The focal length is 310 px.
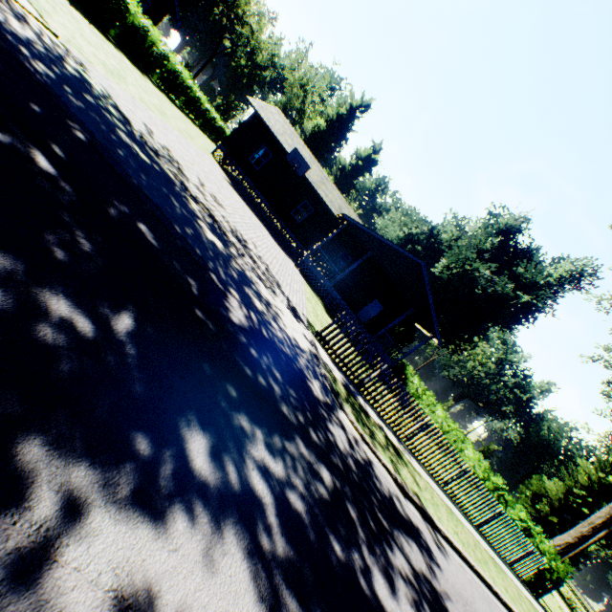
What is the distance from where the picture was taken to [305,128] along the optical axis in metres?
52.9

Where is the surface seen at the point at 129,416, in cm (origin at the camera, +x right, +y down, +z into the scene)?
(-127, 80, 221)

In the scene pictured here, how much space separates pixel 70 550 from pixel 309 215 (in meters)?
24.3

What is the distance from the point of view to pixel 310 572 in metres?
2.71

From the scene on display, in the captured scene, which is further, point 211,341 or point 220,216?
point 220,216

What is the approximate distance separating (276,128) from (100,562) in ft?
84.4

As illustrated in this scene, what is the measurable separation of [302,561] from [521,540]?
46.7ft

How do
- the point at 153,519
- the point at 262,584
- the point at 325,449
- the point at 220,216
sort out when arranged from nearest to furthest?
1. the point at 153,519
2. the point at 262,584
3. the point at 325,449
4. the point at 220,216

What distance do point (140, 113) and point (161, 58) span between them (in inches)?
677

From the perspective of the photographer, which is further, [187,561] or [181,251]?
[181,251]

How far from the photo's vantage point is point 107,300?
2.81m

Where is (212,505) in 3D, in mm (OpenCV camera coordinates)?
(-702, 1500, 2303)

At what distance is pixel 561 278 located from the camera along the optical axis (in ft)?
103

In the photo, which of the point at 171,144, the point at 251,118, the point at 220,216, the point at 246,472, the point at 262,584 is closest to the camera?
the point at 262,584

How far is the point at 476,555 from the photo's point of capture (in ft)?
27.4

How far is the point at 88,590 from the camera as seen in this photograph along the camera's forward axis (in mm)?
1421

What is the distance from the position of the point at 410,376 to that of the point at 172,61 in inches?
1243

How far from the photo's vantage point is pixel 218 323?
4.46m

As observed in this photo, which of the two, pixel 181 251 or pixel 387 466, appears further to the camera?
pixel 387 466

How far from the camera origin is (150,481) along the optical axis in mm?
2020

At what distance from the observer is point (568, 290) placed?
3228 centimetres

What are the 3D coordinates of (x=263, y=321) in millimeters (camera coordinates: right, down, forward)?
(-875, 324, 6293)

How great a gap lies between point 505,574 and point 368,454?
28.1ft
